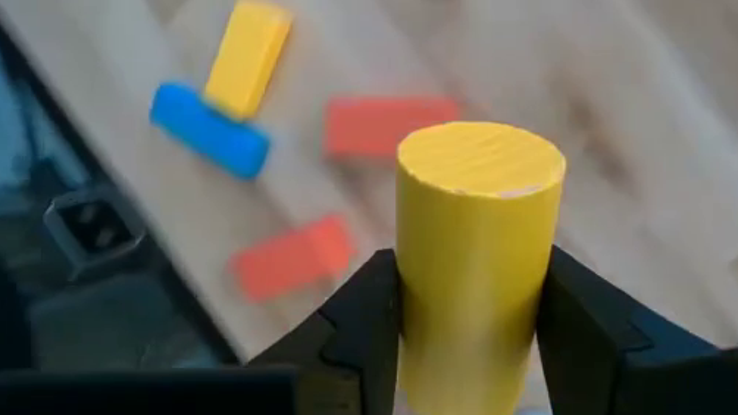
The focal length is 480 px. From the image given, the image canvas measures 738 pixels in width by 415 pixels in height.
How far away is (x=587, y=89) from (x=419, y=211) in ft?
0.579

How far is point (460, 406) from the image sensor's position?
98 millimetres

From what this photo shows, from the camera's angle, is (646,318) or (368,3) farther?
(368,3)

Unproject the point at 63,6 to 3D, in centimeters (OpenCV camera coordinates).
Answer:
(-20.1, -13.3, 33.0)

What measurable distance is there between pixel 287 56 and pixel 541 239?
8.88 inches

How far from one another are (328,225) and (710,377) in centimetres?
23.3

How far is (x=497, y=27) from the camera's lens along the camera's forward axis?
0.228 metres

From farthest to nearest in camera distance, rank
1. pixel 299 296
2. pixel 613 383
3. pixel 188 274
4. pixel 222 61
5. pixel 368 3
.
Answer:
1. pixel 188 274
2. pixel 299 296
3. pixel 222 61
4. pixel 368 3
5. pixel 613 383

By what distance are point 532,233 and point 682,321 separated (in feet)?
0.676

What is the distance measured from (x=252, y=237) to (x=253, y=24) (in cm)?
12.9

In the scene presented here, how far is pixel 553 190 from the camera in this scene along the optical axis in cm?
8.0

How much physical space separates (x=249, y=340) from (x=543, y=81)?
24.8 cm

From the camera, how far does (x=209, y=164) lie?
0.312 meters

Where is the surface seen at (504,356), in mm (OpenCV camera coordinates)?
(27, 29, 93)

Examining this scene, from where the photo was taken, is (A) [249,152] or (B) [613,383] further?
(A) [249,152]

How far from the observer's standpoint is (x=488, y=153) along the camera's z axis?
8.9cm

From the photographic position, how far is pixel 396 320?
0.095m

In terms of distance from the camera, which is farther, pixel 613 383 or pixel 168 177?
pixel 168 177

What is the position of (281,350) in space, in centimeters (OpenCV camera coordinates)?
(-1.1, 1.9, 6.6)

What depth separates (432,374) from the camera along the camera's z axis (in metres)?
0.098

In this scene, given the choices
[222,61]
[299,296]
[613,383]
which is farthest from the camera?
[299,296]

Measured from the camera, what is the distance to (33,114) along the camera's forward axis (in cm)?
34.9

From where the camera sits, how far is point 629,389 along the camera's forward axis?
2.31 inches
